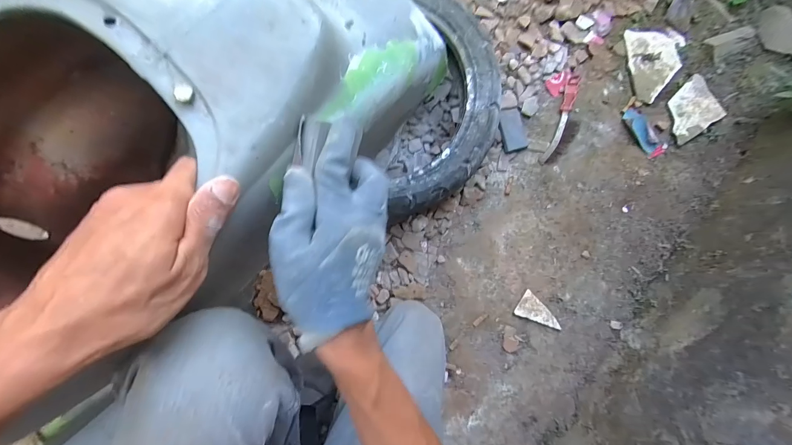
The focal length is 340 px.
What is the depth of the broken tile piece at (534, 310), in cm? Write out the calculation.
Opposite edges: (518, 303), (561, 329)
Physical size ≈ 10.9 cm
Size in pixels = √((561 − 518)² + (329 − 303)²) = 50 px
Distance from the camera = focal length × physical size ÷ size in pixels = 340 × 10.9 ÷ 50 = 74.1 cm
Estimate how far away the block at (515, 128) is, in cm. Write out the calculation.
Opposite edges: (506, 109), (517, 152)
Physical size ≈ 10.0 cm
Size in pixels = √((517 − 506)² + (152 − 109)²) = 44 px
Distance from the camera = focal length × physical size ÷ size in pixels = 340 × 10.0 ÷ 44 = 77.3 cm
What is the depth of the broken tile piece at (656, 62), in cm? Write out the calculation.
Opposite edges: (650, 31), (650, 104)
Physical size ≈ 17.5 cm
Size in pixels = 104 − 31 = 73 px
Distance from the camera = focal length × physical size ÷ size in pixels = 340 × 17.5 ÷ 73 = 81.5 cm
